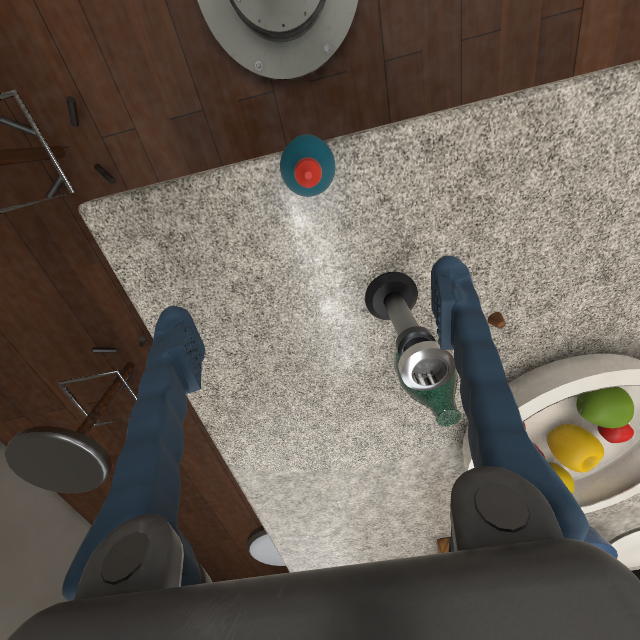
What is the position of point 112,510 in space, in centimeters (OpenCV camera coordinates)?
(-5.1, 4.7, 8.0)

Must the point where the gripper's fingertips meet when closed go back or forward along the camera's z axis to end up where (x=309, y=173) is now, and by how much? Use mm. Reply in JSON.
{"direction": "forward", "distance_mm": 177}

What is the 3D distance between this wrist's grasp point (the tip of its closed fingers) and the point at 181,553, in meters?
0.123

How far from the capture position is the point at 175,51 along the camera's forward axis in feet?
3.816

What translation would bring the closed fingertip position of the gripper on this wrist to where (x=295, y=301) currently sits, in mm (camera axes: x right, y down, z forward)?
(-42, -28, 445)

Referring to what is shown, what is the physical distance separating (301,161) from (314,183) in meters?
0.027

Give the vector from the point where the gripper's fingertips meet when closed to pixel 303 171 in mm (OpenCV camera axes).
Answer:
(-13, -154, 178)

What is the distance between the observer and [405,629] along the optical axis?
4.3cm

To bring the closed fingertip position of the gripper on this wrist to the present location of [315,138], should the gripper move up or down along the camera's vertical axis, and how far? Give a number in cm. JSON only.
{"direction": "up", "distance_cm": 21.7}

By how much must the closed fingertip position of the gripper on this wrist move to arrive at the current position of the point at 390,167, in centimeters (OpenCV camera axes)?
(11.4, -23.0, 33.3)

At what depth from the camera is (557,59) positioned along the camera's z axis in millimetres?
1217

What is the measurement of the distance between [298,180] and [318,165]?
0.027 metres

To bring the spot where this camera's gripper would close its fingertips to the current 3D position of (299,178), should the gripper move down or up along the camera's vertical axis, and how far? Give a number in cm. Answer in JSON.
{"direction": "up", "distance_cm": 14.9}

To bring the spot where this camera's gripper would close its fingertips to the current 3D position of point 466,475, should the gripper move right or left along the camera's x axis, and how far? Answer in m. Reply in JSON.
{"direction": "right", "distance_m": 0.035}

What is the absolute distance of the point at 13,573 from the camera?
2.033 metres

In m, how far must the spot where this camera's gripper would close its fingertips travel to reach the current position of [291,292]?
0.440

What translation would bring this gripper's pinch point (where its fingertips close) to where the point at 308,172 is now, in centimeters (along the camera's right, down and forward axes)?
(-0.8, -15.2, 17.6)

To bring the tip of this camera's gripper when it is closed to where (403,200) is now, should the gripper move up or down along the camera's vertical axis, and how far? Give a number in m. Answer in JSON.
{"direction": "up", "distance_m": 0.188}

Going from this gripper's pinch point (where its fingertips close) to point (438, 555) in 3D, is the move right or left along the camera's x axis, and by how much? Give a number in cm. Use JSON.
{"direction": "right", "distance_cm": 2.3}

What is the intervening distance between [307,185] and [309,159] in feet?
0.088
